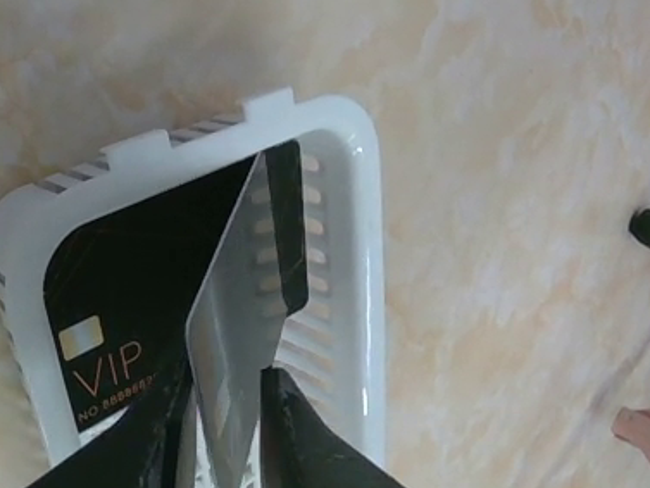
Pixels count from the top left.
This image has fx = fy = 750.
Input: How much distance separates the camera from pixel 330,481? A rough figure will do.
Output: Roughly 9 cm.
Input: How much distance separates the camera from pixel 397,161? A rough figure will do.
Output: Roughly 28 cm.
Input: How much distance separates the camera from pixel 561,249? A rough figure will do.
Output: Roughly 40 cm.
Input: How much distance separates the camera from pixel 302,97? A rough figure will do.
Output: Roughly 23 cm.
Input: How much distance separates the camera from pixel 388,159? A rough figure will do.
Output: Roughly 27 cm.
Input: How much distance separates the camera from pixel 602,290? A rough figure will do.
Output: Roughly 46 cm.
